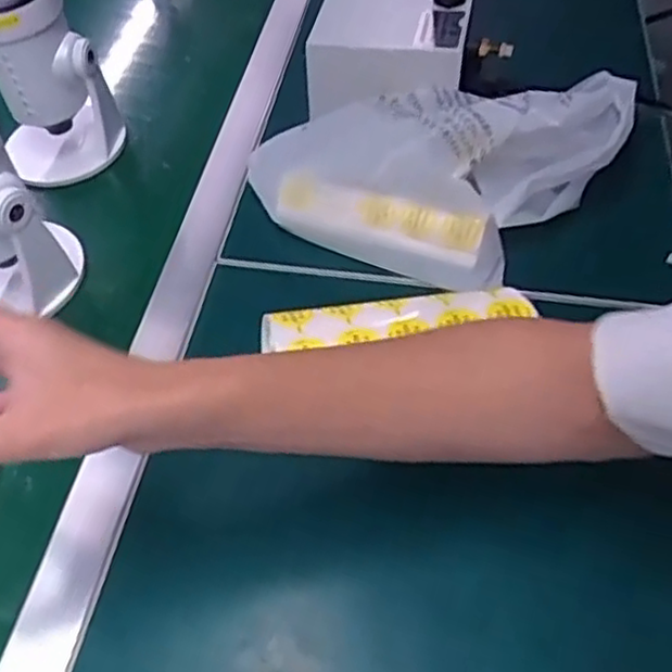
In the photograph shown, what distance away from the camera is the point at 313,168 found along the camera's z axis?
60.8 cm

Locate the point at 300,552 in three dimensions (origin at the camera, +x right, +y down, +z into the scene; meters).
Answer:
(-0.024, 0.127, 0.468)

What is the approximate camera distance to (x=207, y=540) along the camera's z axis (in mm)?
471

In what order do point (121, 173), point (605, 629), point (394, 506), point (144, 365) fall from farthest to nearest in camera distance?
1. point (121, 173)
2. point (394, 506)
3. point (605, 629)
4. point (144, 365)

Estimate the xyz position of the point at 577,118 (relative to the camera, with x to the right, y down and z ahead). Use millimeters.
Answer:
(174, -162, 579)

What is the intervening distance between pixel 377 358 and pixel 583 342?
0.103m

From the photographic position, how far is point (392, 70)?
608 millimetres

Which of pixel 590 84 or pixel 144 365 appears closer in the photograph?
pixel 144 365

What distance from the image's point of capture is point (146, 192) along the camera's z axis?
0.728 meters

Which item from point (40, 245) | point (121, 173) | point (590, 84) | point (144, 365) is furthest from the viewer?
point (121, 173)

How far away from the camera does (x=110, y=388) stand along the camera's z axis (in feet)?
1.144

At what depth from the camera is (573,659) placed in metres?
0.420

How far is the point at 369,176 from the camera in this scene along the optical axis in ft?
1.918

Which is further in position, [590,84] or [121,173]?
[121,173]

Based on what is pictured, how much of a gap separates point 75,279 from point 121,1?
1.462m

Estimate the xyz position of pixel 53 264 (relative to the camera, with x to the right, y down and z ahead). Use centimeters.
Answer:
(-22.0, -5.5, 56.0)

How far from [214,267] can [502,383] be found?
0.941 ft

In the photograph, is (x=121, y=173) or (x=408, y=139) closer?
(x=408, y=139)

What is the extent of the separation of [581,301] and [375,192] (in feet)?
0.538

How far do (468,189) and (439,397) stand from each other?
234mm

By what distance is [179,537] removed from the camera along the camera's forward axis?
47.0 centimetres

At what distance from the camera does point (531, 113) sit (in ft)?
1.826

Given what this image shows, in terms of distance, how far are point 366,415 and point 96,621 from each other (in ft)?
0.639
